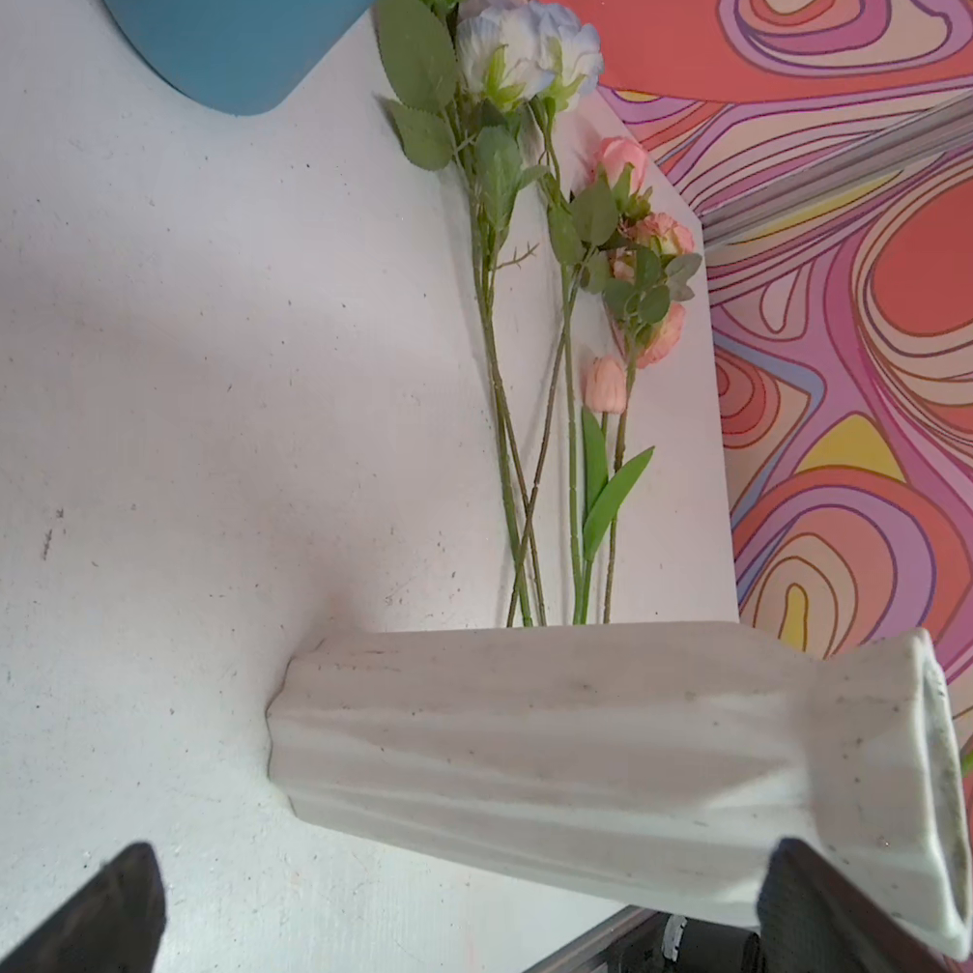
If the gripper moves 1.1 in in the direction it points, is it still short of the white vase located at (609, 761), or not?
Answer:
Yes.
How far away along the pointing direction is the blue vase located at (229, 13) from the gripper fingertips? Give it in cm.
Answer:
25
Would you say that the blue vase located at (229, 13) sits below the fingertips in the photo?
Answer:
No.
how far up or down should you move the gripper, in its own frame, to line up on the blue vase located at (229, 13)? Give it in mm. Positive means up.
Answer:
137
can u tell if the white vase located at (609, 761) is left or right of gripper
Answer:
right
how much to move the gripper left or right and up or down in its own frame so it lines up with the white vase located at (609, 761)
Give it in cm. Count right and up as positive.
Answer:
[4, -5]
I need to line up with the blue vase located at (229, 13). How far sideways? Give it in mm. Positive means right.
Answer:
-92
